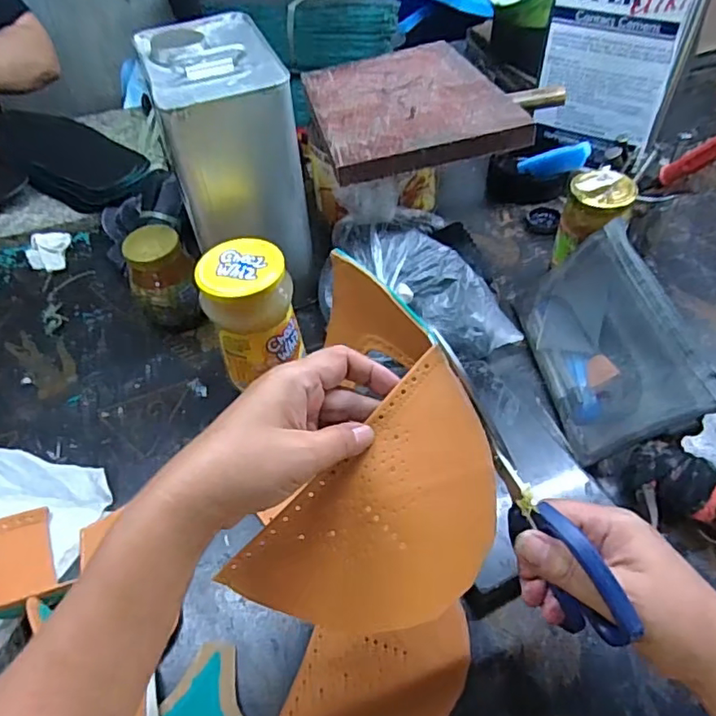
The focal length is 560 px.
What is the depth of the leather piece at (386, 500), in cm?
36.1
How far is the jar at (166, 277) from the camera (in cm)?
58.3
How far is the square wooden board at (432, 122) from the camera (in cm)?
59.4
